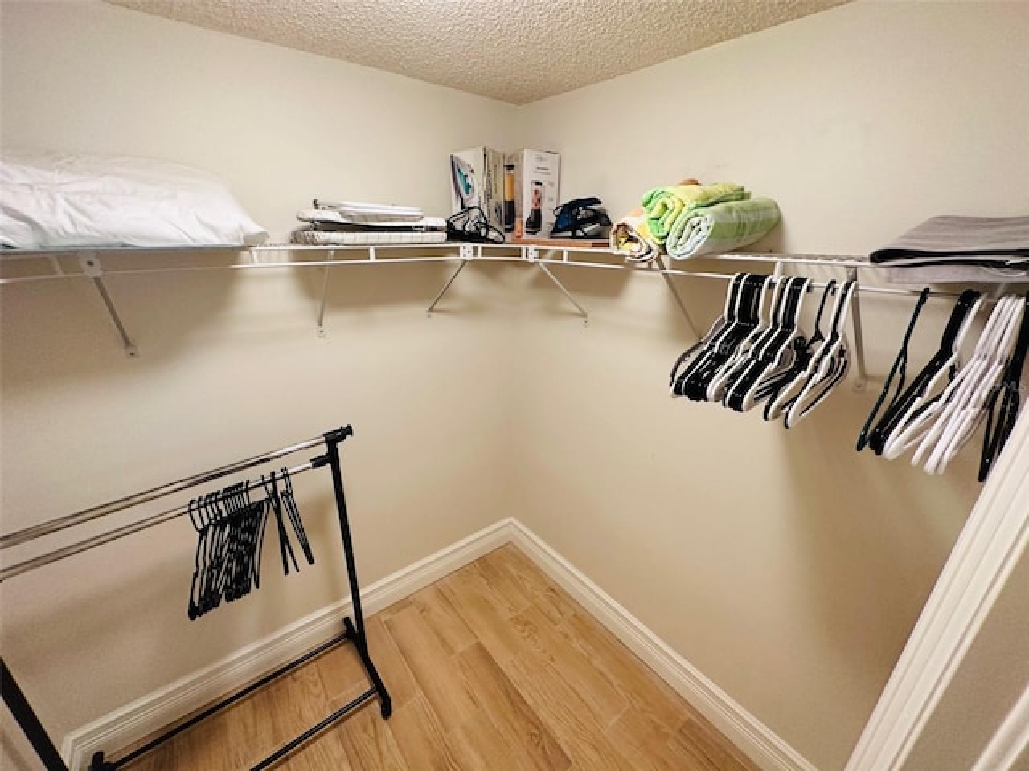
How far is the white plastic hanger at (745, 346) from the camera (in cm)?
98.7
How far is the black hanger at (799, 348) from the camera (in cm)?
93.6
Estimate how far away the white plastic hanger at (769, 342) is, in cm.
95.6
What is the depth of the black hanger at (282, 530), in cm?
125.5
